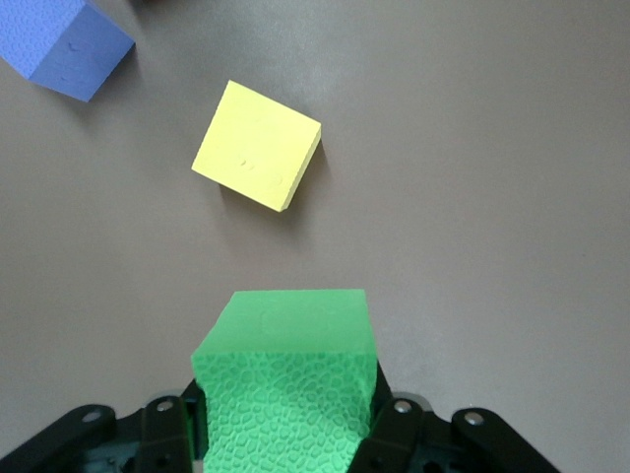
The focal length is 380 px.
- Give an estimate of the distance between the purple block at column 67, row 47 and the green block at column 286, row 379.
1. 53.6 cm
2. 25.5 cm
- 2
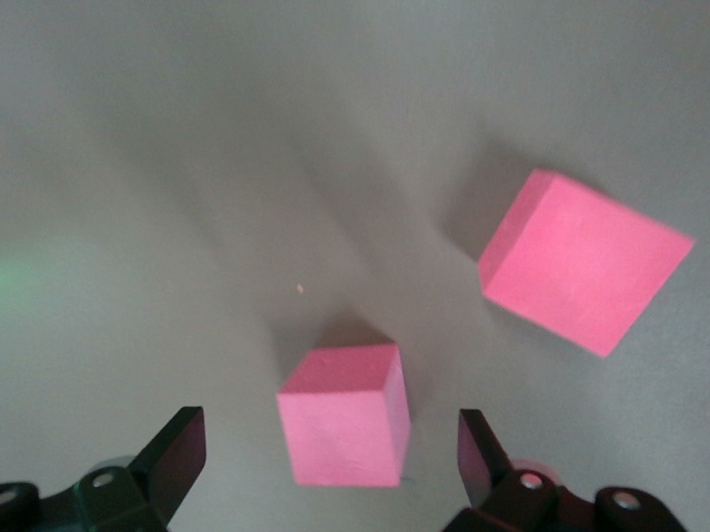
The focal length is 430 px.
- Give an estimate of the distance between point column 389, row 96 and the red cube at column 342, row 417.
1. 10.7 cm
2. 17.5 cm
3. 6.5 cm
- 2
